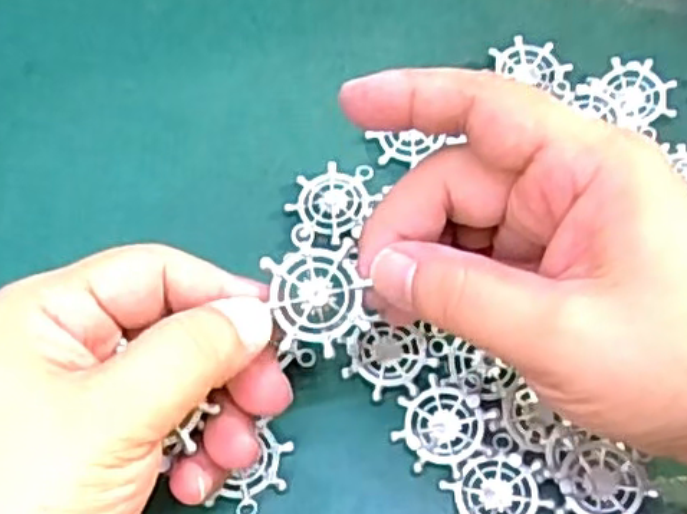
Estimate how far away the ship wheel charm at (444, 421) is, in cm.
27.4
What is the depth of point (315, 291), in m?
0.230
